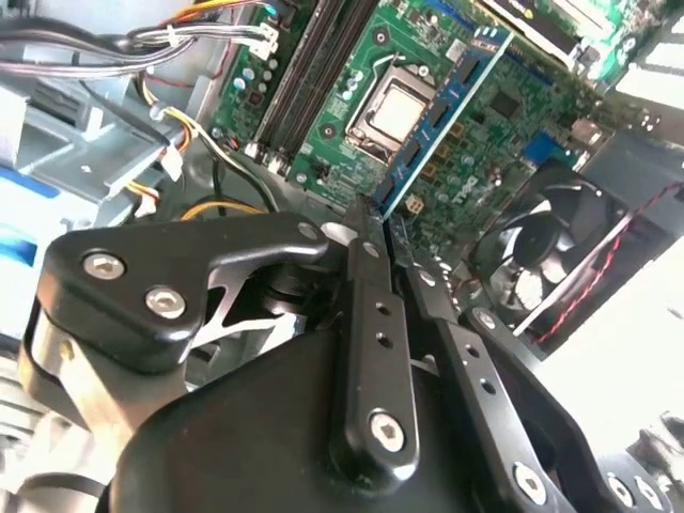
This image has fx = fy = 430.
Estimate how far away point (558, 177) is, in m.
0.271
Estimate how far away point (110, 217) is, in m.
0.266
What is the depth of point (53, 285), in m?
0.070
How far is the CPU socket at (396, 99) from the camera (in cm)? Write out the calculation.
True size ~ 7.1 cm
Opposite edges: (364, 151), (417, 67)
Apparent size = sqrt((417 - 364)**2 + (151 - 67)**2) = 99 px
Distance from the camera = focal length * true size / apparent size = 430 * 7.1 / 99 = 30.8 cm
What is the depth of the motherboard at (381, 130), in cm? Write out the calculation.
True size ~ 28.4 cm
Opposite edges: (214, 130), (609, 130)
Apparent size = 609 - 214 = 395 px
Distance from the camera = focal length * true size / apparent size = 430 * 28.4 / 395 = 30.9 cm
